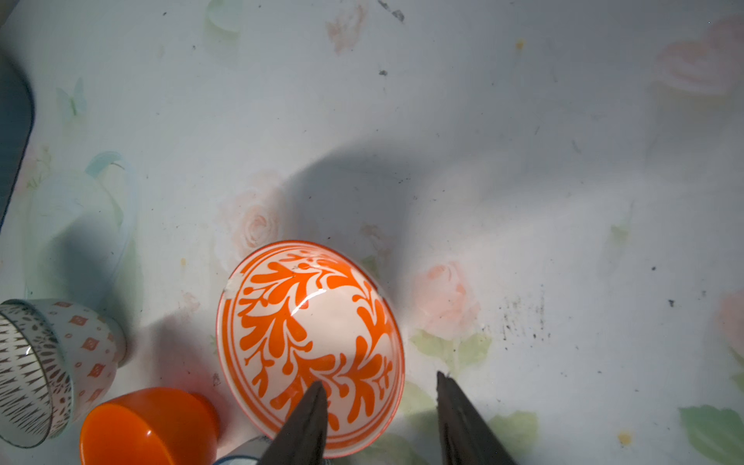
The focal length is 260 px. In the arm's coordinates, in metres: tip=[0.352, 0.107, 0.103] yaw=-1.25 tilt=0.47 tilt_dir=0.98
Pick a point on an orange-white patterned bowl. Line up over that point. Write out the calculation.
Orange-white patterned bowl: pixel (306, 322)
Where the gripper would land: (417, 305)
Offset right in the image ≈ -0.078 m
Offset up in the image ≈ -0.014 m
Image right, in the arm's axes = (cos(yaw), sin(yaw)) = (cos(-1.25), sin(-1.25)) = (0.315, -0.949)
Image up, in the arm's axes = (-sin(yaw), cos(yaw)) = (0.949, 0.315)
Move = offset right · image right + offset up · image up = -0.078 · (0.315, -0.949) + (-0.014) · (0.949, 0.315) = (-0.038, 0.070) m
New position = tip + move = (0.352, 0.107) + (-0.038, 0.070) = (0.314, 0.177) m
Length of the move = √((-0.038)² + 0.070²) = 0.080 m
Lined up before moving (within 0.02 m)? 0.080 ≥ 0.02, so no
